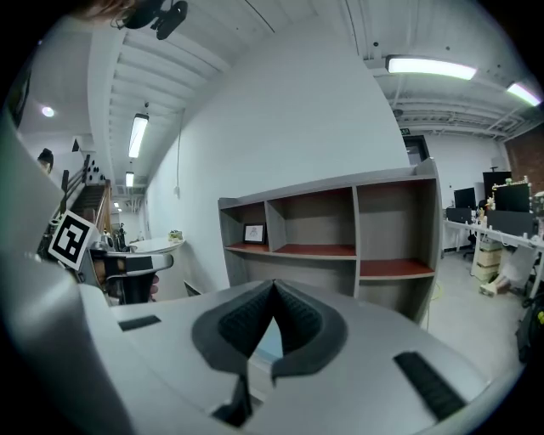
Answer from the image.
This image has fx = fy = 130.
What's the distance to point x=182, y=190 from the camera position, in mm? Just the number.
1259

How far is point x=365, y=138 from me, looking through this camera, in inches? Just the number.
15.6

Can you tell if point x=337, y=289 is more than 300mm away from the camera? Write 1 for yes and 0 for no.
1

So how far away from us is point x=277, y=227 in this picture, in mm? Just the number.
539

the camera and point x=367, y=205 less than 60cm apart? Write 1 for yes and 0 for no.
1

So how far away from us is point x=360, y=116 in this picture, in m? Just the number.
0.389

